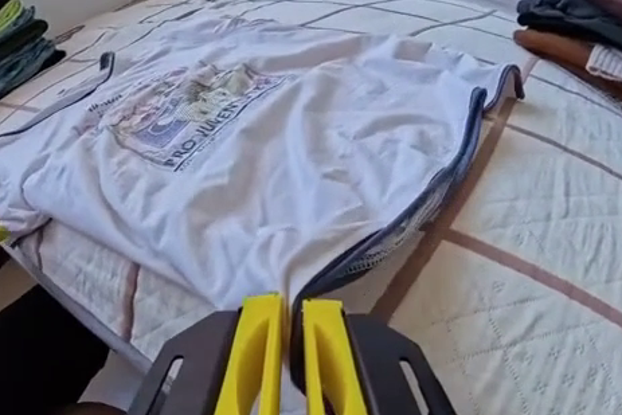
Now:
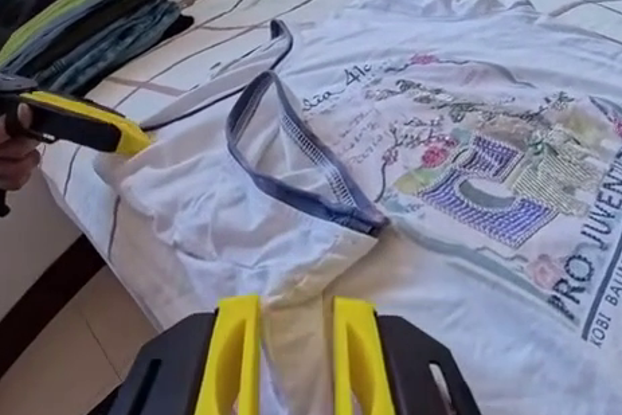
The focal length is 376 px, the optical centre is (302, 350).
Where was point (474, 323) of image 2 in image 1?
[130, 187]
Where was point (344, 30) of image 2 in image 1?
[146, 58]
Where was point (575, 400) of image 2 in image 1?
[165, 204]
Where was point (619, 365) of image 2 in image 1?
[191, 186]
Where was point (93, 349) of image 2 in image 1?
out of view
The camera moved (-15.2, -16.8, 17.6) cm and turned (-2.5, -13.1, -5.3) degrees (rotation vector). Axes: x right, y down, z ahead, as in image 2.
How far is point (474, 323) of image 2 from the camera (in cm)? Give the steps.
In image 1: (130, 187)
Lens distortion: too large to triangulate
Depth ≈ 16.2 cm
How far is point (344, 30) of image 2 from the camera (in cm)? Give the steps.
In image 1: (146, 58)
Lens distortion: too large to triangulate
Depth ≈ 34.6 cm
